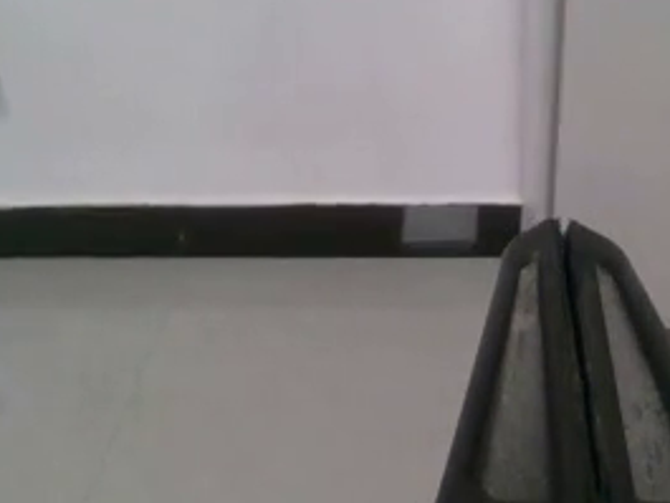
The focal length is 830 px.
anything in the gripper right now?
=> No, the gripper doesn't appear to be holding anything.
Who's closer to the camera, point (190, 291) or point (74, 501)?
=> Point (74, 501)
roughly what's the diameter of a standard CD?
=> about 12 cm
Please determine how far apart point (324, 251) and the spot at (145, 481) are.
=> Approximately 26.1 centimetres
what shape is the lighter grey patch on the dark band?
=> roughly rectangular
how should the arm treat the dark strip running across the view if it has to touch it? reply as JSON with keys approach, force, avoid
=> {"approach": "move in slowly and stop at first contact", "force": "light", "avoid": "scraping or prying along its edges"}
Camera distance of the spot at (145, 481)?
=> Approximately 63.8 centimetres
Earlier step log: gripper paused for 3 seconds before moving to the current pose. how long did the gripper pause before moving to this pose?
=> It paused for 3 seconds.
